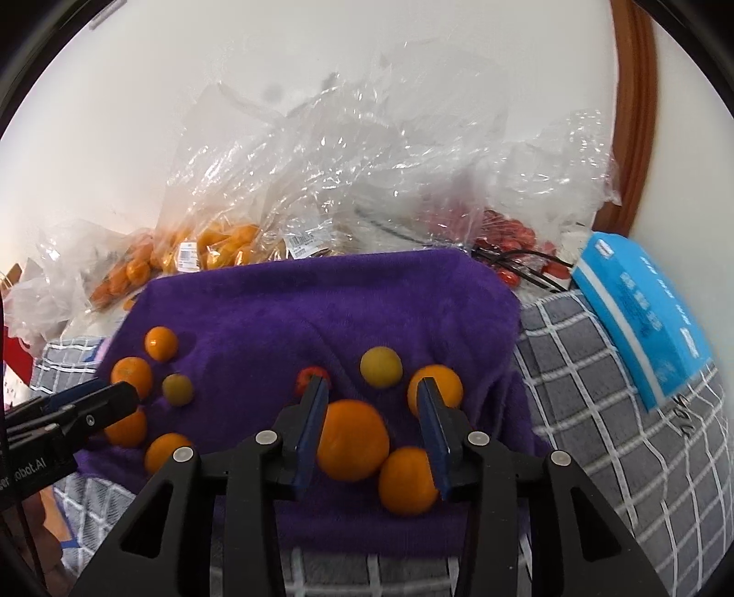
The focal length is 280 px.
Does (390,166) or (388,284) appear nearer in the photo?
(390,166)

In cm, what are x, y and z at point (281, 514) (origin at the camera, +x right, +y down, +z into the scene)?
(-5.0, 11.2, 12.3)

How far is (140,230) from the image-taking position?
30.7 centimetres

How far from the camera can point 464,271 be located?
21.2cm

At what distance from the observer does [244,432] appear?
0.162 metres

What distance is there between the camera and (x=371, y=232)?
25.0cm

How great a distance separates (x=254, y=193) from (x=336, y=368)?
0.709 feet

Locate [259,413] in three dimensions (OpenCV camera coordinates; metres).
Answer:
(-0.076, 0.067, 0.172)

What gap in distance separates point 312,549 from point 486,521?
0.318 feet

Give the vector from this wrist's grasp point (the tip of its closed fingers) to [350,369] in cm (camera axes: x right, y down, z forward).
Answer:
(-1.6, 0.2, 6.1)

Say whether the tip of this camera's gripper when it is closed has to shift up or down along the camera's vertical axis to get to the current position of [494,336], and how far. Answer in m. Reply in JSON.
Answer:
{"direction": "up", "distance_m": 0.021}

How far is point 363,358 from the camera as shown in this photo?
180 millimetres

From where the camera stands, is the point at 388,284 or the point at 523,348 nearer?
the point at 523,348

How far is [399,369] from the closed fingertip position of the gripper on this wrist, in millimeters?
49

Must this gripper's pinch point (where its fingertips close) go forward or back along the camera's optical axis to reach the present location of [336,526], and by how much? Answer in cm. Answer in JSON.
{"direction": "back", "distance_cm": 2.8}

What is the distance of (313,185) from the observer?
0.782ft

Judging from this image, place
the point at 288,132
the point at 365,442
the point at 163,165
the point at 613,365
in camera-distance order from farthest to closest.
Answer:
1. the point at 163,165
2. the point at 288,132
3. the point at 613,365
4. the point at 365,442

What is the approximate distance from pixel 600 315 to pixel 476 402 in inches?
6.24

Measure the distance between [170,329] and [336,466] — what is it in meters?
0.190

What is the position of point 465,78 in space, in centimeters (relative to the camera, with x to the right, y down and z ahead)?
(5.9, -14.9, 12.7)

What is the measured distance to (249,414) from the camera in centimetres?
17.2

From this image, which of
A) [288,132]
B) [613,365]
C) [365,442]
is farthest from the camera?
[288,132]

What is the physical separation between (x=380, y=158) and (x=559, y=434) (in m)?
0.241

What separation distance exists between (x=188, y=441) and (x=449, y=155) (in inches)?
10.51

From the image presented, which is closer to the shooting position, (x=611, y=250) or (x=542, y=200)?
(x=611, y=250)

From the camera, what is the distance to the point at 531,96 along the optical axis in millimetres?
251

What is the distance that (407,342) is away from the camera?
7.98 inches
